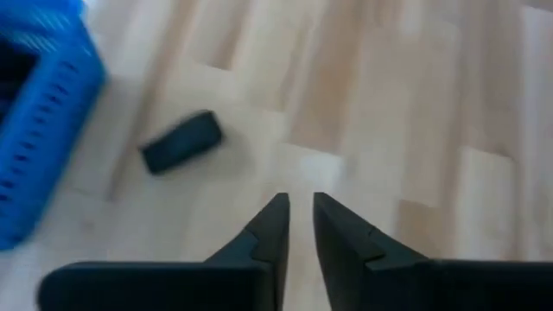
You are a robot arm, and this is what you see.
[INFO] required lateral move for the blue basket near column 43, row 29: left
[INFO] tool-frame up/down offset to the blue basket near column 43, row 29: 7.1 centimeters up
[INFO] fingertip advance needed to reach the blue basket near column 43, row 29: 9.3 centimeters
